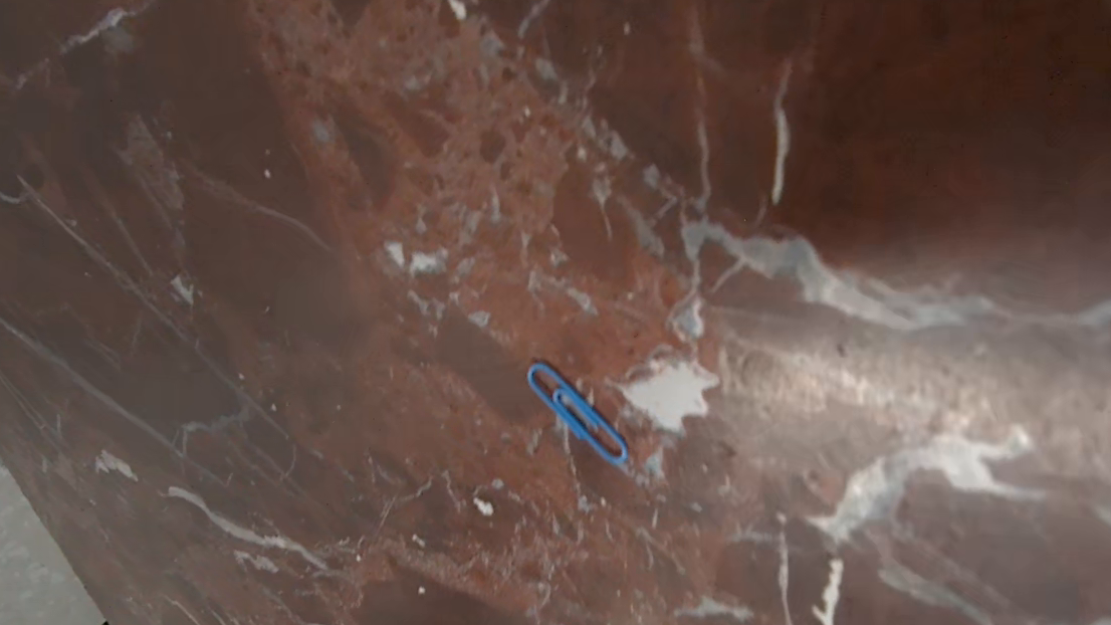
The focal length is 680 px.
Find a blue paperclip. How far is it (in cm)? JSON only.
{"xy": [559, 395], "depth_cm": 15.3}
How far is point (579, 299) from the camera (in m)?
0.138
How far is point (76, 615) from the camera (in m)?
0.602
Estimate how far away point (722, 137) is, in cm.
10.8
